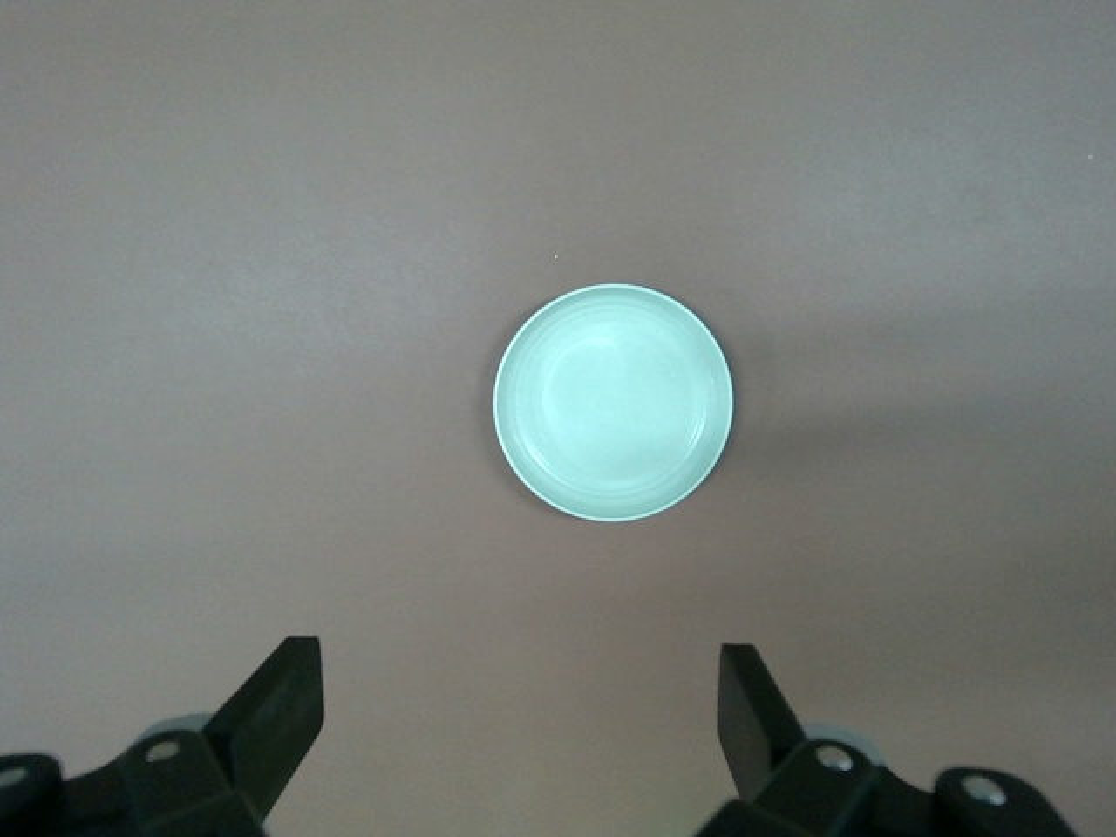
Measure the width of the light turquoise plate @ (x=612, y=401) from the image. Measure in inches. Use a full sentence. The span of the light turquoise plate @ (x=612, y=401) from edge to edge is 7.2in.
